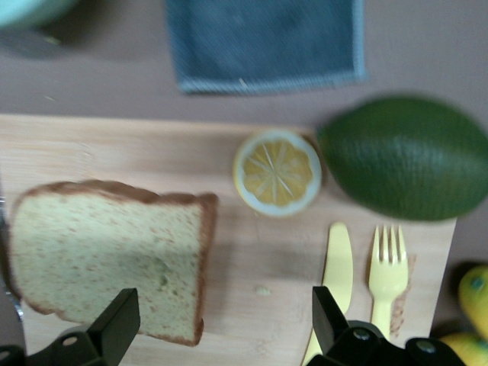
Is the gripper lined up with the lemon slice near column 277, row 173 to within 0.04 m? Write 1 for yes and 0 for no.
0

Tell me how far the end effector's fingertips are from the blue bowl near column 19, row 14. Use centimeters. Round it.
Close to 18 cm.

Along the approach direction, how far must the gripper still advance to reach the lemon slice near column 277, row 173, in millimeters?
41 mm in the pointing direction.

